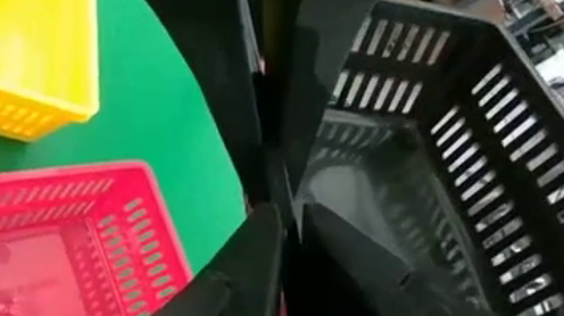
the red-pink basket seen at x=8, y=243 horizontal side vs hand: left
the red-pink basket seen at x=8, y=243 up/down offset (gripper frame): 9.4 cm down
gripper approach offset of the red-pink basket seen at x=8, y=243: 14.0 cm
